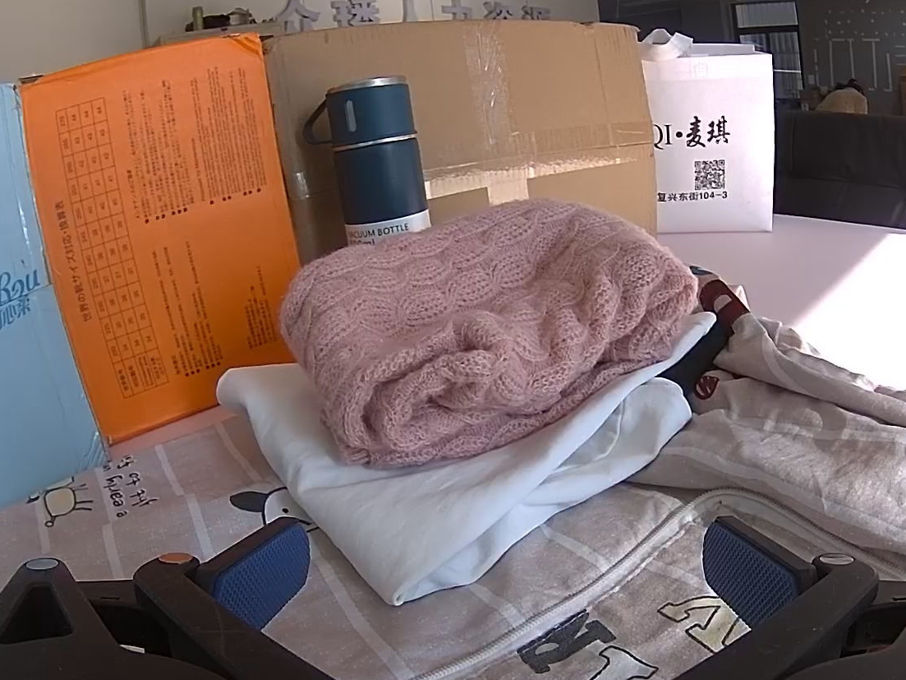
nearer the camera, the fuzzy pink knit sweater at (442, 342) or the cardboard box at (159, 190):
The fuzzy pink knit sweater
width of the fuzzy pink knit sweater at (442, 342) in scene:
18.2 centimetres
